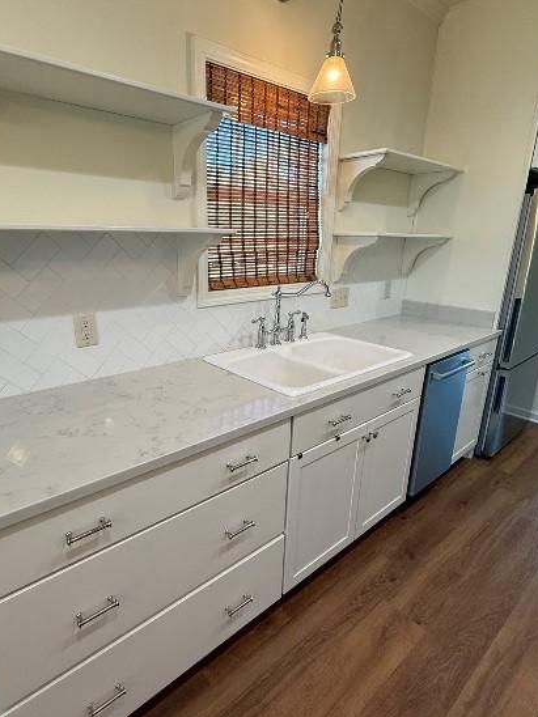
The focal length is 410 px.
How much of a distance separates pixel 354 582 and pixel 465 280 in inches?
74.0

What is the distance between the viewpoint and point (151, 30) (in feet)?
4.43

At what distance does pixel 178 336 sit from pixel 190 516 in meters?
0.76

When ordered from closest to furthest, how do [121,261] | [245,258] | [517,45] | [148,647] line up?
[148,647], [121,261], [245,258], [517,45]

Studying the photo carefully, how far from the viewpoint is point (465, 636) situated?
1635 millimetres

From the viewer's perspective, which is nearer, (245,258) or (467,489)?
(245,258)

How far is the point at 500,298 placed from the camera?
2537 millimetres

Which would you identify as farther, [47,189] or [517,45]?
[517,45]

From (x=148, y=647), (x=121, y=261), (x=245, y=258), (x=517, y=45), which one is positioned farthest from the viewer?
(x=517, y=45)

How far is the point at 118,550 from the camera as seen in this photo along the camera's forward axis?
995 millimetres

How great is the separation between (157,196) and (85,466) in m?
1.01

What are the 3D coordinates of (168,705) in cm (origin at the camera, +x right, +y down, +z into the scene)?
(-32, 110, 130)

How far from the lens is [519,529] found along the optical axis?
2255 mm

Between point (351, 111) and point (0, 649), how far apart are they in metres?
2.50

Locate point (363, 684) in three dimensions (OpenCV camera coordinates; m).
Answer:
(0.31, 1.10, 1.43)

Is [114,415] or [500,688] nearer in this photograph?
[114,415]

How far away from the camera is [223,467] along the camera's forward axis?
3.88 ft

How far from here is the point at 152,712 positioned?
1.28 metres

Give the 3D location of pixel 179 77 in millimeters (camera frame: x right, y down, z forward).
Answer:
(-326, -1012, 1449)

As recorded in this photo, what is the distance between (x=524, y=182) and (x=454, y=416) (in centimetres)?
135

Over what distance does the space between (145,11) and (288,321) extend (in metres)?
1.30

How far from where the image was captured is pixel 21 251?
121 centimetres

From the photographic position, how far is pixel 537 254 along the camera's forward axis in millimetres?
2462
